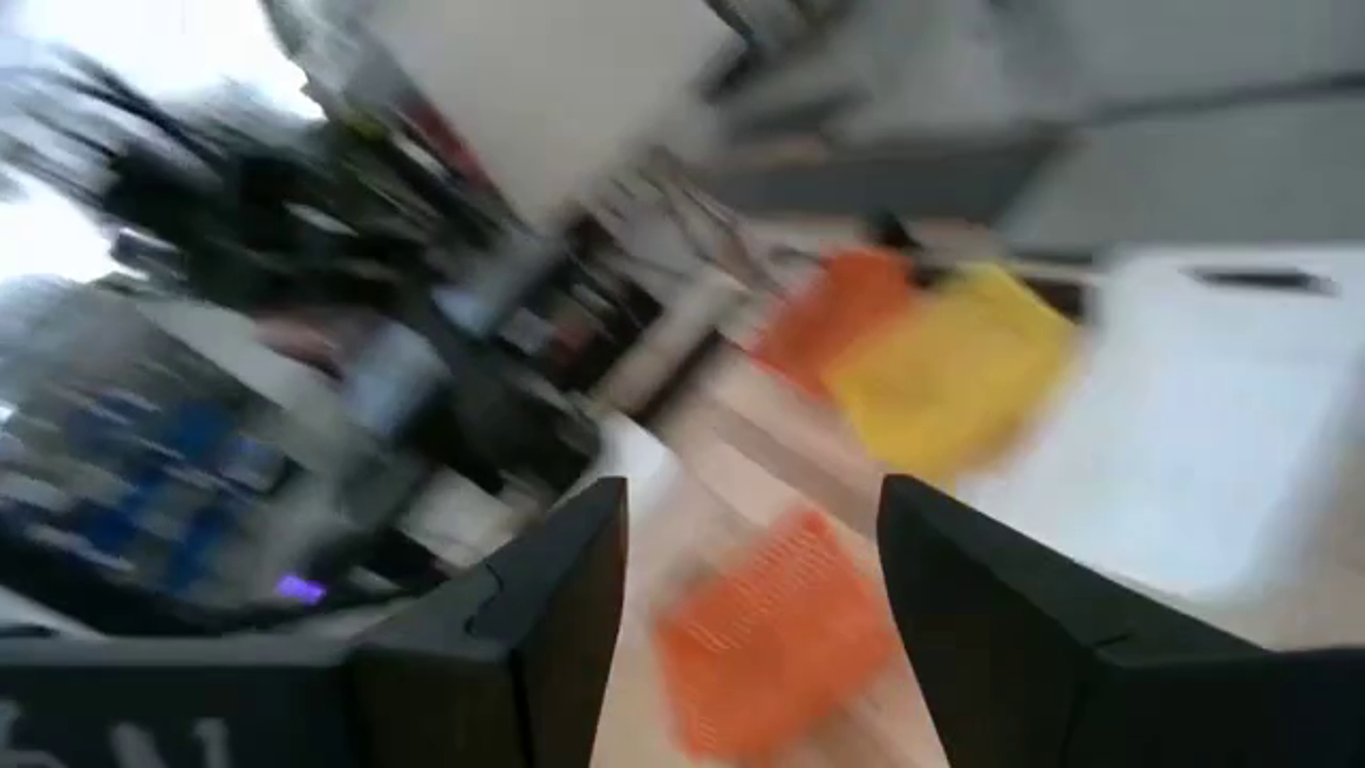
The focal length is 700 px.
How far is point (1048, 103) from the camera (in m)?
1.875
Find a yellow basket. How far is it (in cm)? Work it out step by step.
Location: (941, 382)
Edge pixels: (863, 442), (1048, 307)
Size in pixels = √((1048 − 863)² + (442 − 307)²) = 229 px
Physical size ≈ 15.7 cm
Depth = focal length × physical size ÷ size in pixels = 700 × 15.7 ÷ 229 = 48.0 cm
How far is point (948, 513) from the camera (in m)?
0.090
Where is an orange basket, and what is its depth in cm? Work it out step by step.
Location: (775, 641)
Edge pixels: (715, 581), (818, 717)
Size in pixels = √((818 − 715)² + (717 − 581)²) = 171 px
Physical size ≈ 11.7 cm
Depth = focal length × physical size ÷ size in pixels = 700 × 11.7 ÷ 171 = 47.9 cm
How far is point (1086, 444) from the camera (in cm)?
44.5
